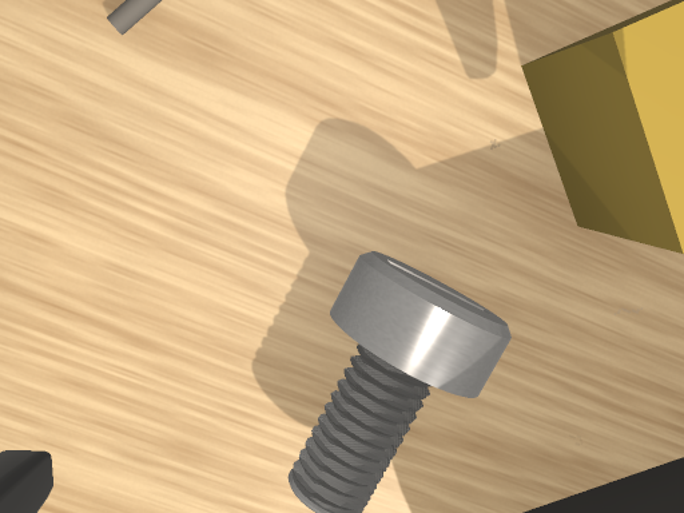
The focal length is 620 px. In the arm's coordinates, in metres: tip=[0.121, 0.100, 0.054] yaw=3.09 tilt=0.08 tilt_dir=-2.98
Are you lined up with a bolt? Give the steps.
Bolt: pixel (384, 392)
Going straight down, the gripper lands at: (362, 370)
Offset right in the picture ≈ 0.004 m
Offset up in the picture ≈ -0.004 m
Picture right, in the arm's axes = (cos(yaw), sin(yaw)) = (cos(3.09), sin(3.09)) = (-0.999, 0.052)
Picture up, in the arm's axes = (-sin(yaw), cos(yaw)) = (-0.052, -0.999)
Move = offset right × picture right + offset up × picture up = 0.004 × (-0.999, 0.052) + (-0.004) × (-0.052, -0.999) = (-0.004, 0.004) m
Goal = tip + move = (0.121, 0.100) + (-0.004, 0.004) = (0.117, 0.104) m
Distance to move = √((-0.004)² + 0.004²) = 0.006 m
Lined up (within 0.02 m)? 0.006 < 0.02, so yes
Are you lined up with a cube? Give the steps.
Cube: pixel (620, 126)
Going straight down, the gripper lands at: (362, 370)
Offset right in the picture ≈ 0.047 m
Offset up in the picture ≈ 0.054 m
Picture right, in the arm's axes = (cos(yaw), sin(yaw)) = (cos(3.09), sin(3.09)) = (-0.999, 0.052)
Picture up, in the arm's axes = (-sin(yaw), cos(yaw)) = (-0.052, -0.999)
Move = offset right × picture right + offset up × picture up = 0.047 × (-0.999, 0.052) + 0.054 × (-0.052, -0.999) = (-0.050, -0.052) m
Goal = tip + move = (0.121, 0.100) + (-0.050, -0.052) = (0.071, 0.048) m
Distance to move = √((-0.050)² + (-0.052)²) = 0.072 m
Lined up (within 0.02 m)? 0.072 ≥ 0.02, so no
